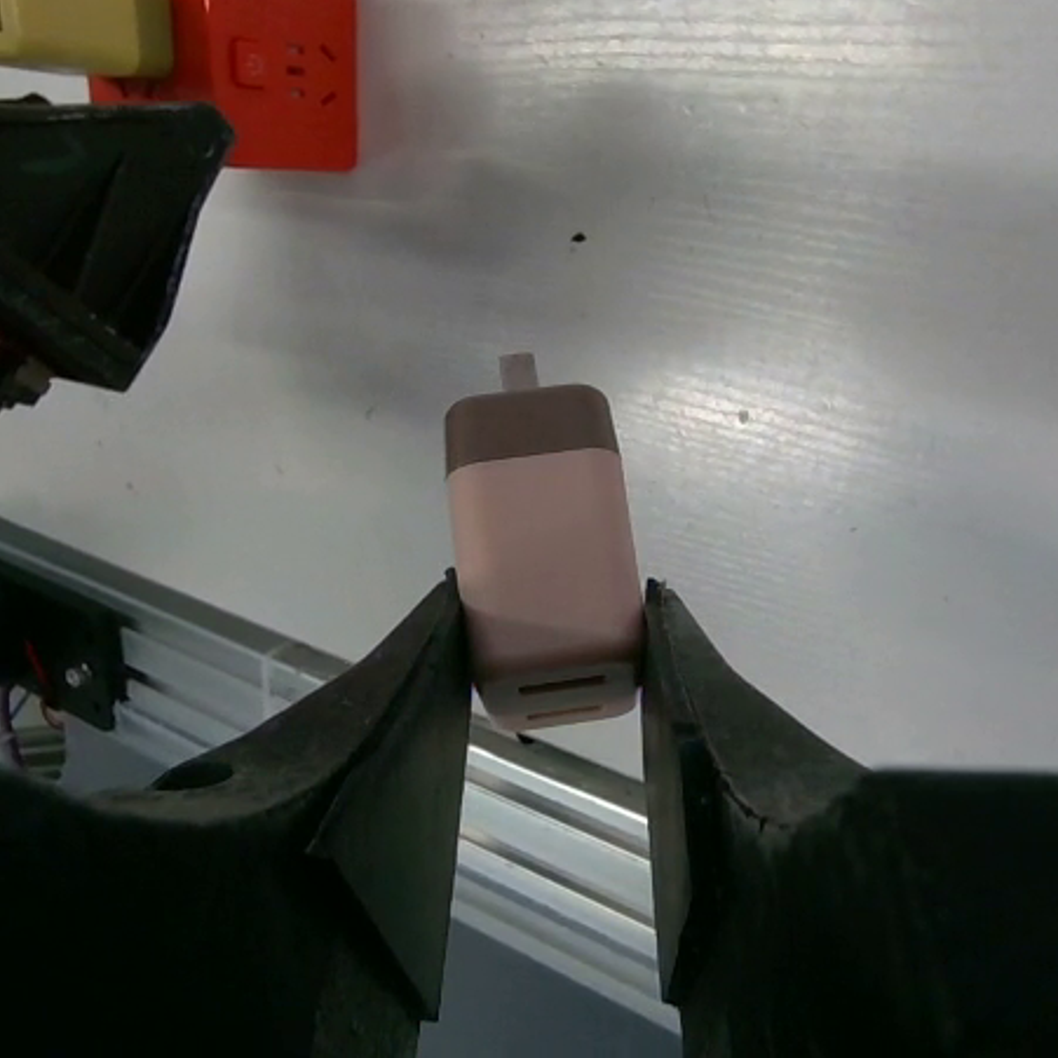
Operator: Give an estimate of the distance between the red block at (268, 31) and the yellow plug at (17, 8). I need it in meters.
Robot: ~0.067 meters
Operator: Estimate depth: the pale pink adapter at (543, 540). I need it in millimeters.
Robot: 132 millimeters.
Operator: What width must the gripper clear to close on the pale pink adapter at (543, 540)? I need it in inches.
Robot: It measures about 1.0 inches.
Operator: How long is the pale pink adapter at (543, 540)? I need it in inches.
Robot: It measures roughly 2.5 inches.
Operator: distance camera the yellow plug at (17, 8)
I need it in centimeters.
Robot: Somewhere near 22.5 centimeters.
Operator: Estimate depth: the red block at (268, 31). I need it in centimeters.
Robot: The red block at (268, 31) sits about 27.0 centimeters away.
